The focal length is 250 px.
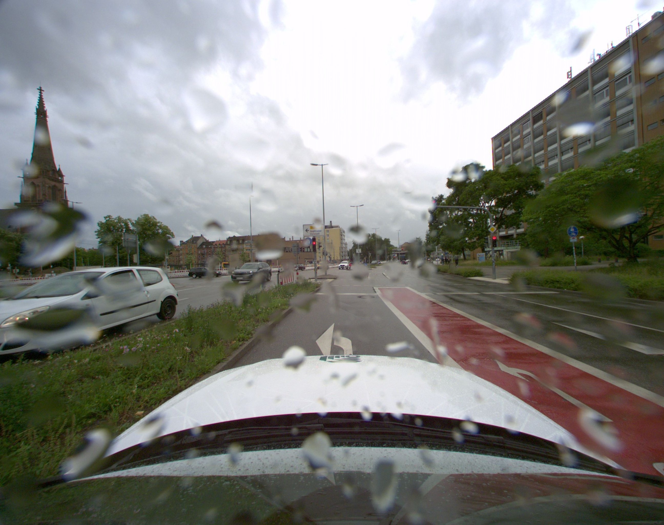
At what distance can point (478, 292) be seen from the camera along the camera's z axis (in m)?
11.3

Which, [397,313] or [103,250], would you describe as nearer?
[397,313]

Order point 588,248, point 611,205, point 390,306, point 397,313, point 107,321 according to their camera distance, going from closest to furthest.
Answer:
point 107,321 → point 397,313 → point 390,306 → point 611,205 → point 588,248

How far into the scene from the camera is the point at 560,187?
16164 mm

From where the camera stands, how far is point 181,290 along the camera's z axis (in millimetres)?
7253

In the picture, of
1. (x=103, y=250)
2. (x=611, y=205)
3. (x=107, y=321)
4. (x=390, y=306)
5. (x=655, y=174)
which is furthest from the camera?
(x=103, y=250)

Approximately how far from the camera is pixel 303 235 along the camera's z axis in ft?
64.4

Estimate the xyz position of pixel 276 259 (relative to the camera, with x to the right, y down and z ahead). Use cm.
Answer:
(-1420, -32, 5823)

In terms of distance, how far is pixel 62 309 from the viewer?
4.64 metres

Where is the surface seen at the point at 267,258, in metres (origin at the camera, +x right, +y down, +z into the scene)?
(-17.93, -0.73, 64.72)

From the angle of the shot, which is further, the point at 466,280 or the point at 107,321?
the point at 466,280

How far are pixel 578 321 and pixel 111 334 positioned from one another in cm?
1051

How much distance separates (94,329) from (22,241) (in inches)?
4506

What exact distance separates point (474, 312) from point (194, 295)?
8.55 metres

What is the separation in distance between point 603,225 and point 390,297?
779 inches

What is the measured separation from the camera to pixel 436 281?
18326 millimetres

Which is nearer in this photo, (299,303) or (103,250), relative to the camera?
(299,303)

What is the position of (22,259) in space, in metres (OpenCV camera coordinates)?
(-92.89, -0.52, 73.55)

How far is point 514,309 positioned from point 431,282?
9580 mm

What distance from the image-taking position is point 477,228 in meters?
45.7

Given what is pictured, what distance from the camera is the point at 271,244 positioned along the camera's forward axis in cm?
6698

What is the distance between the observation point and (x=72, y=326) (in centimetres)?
467

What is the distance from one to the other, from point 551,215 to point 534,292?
8104 mm
